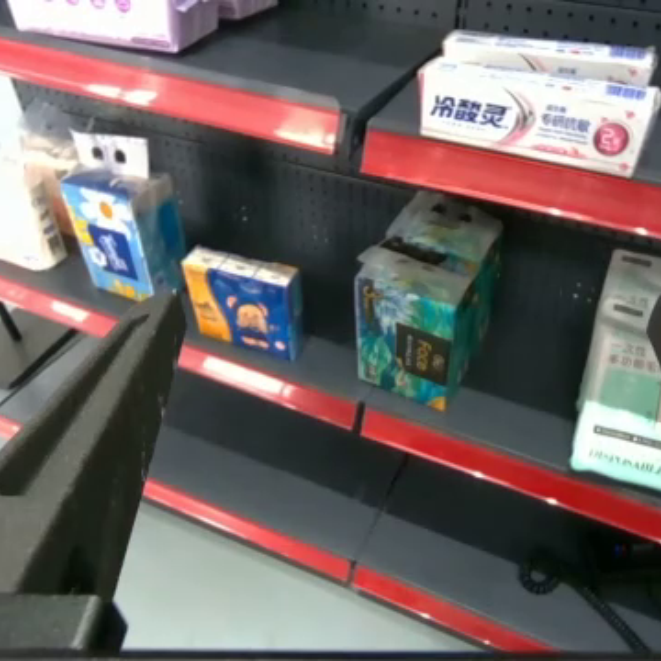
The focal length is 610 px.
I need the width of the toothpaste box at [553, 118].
6.4 centimetres.
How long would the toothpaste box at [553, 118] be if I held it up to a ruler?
18.4 centimetres.
